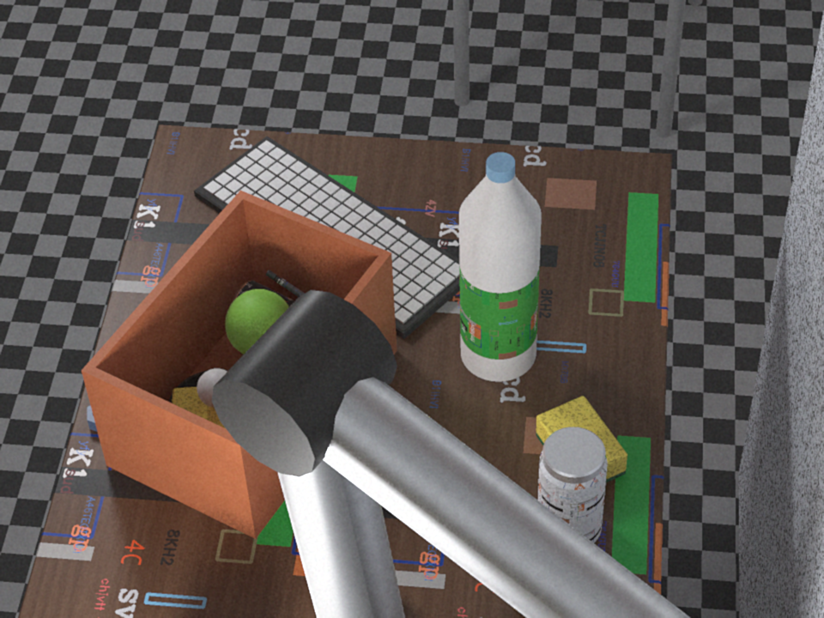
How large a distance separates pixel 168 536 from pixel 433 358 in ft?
1.234

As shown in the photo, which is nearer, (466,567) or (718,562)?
(466,567)

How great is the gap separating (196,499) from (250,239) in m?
0.321

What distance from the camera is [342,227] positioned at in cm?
225.4

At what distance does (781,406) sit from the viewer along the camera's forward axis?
233.1cm

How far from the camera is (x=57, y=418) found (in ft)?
9.768

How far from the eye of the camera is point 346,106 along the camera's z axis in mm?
3438

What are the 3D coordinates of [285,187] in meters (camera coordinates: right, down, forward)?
(-0.159, -0.152, 2.302)

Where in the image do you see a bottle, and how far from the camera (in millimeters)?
(499, 274), 1972 millimeters

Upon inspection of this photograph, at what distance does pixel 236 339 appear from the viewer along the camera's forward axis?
6.651 ft

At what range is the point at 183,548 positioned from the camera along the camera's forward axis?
1.976 m

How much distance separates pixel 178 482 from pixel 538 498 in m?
0.390

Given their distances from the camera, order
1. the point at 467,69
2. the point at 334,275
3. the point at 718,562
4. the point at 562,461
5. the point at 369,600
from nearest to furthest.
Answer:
the point at 369,600, the point at 562,461, the point at 334,275, the point at 718,562, the point at 467,69

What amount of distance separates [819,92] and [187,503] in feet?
2.861

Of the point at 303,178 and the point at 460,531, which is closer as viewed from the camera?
the point at 460,531

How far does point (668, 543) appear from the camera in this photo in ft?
9.148

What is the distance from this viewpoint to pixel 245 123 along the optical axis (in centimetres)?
341.6

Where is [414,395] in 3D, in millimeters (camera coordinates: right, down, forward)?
(2, 99, 2103)
